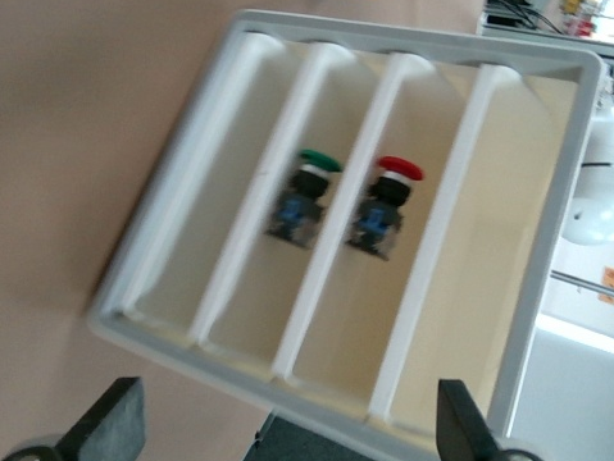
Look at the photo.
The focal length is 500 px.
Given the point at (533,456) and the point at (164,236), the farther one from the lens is the point at (164,236).
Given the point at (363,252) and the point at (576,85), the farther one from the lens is the point at (363,252).
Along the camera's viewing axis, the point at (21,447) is 0.367m out.
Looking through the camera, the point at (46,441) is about 0.384m away.
